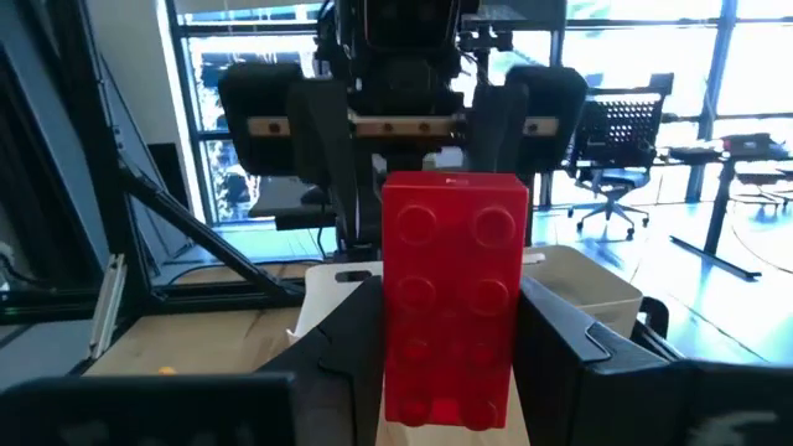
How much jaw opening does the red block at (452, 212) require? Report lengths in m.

0.029 m.

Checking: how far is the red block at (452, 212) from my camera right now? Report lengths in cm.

8.7 cm.

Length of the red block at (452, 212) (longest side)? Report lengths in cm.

6.1 cm.

